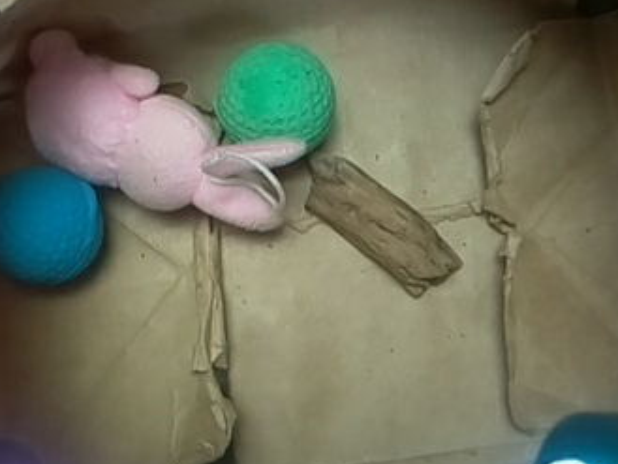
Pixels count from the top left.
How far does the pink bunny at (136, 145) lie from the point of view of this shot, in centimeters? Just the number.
19.1
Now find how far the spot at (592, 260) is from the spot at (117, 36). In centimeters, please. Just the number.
19.1
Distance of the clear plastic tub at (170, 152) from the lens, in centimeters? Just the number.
not found
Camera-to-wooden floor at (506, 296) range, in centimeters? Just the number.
not in this picture
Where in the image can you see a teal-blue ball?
(47, 224)
